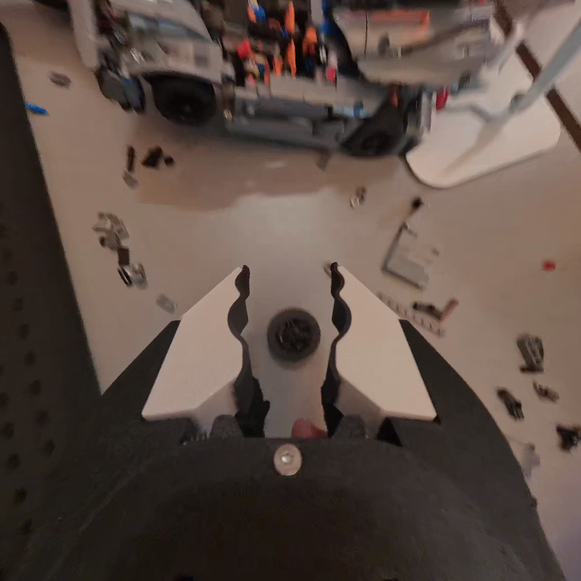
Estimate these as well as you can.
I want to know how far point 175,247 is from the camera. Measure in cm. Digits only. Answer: 21.8
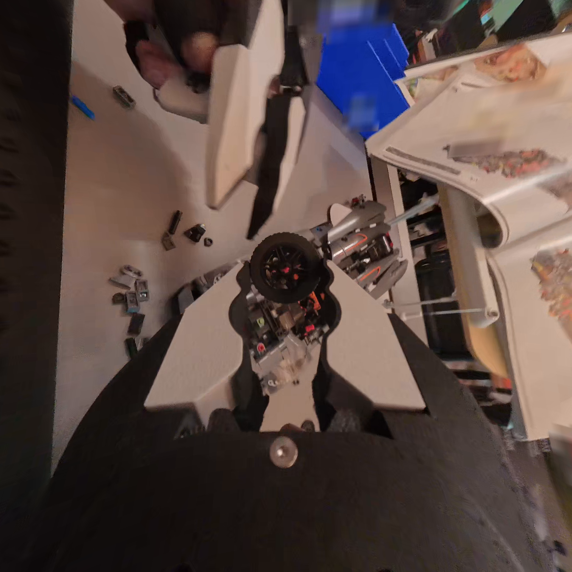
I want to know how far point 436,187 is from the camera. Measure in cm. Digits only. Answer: 179.3
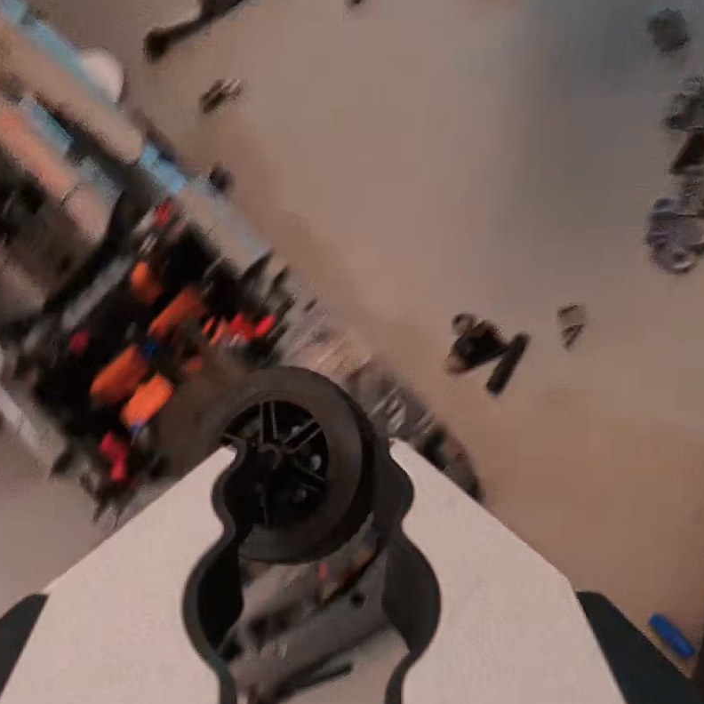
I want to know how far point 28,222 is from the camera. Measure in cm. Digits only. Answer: 28.2
